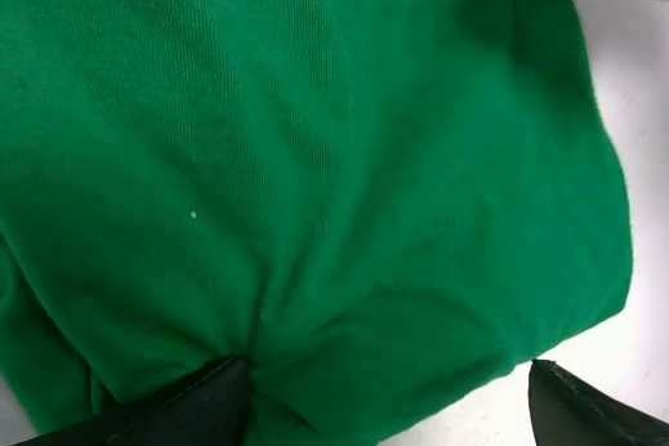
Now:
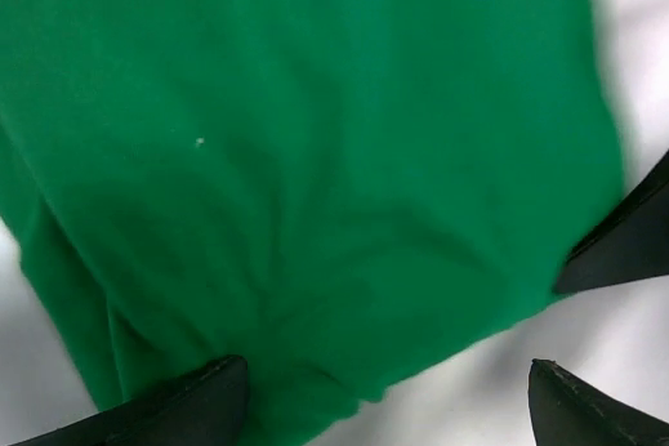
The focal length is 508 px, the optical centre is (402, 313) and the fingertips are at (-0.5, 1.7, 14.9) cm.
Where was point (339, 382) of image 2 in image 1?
[331, 434]
